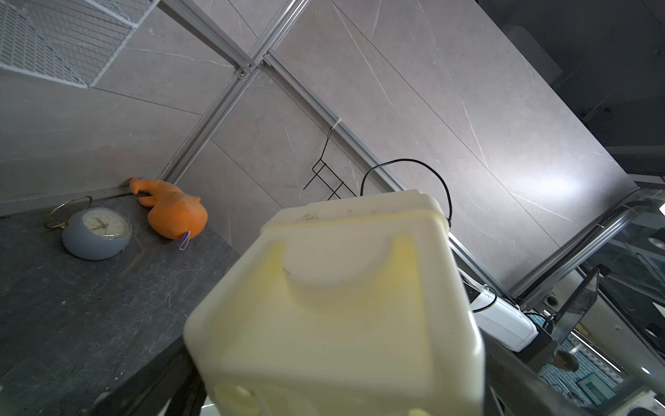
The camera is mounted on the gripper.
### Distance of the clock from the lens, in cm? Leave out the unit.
39.9

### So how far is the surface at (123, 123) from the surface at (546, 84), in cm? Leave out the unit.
100.3

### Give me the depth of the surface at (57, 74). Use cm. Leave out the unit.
22.7

